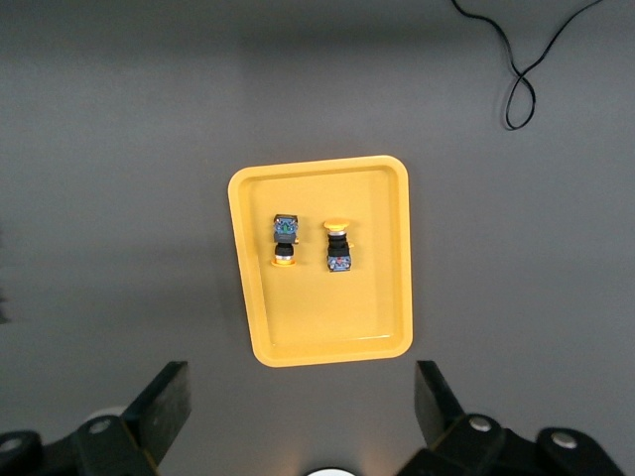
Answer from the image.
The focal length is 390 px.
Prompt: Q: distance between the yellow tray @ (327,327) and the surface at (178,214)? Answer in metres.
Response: 0.310 metres

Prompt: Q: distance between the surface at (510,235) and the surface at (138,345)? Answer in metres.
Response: 0.657 metres

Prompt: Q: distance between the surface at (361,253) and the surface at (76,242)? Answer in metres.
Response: 0.463 metres

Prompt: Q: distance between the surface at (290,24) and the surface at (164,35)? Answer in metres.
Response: 0.180 metres

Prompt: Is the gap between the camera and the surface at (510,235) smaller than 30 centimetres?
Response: nope

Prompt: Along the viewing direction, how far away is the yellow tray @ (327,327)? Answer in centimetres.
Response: 66.1 centimetres

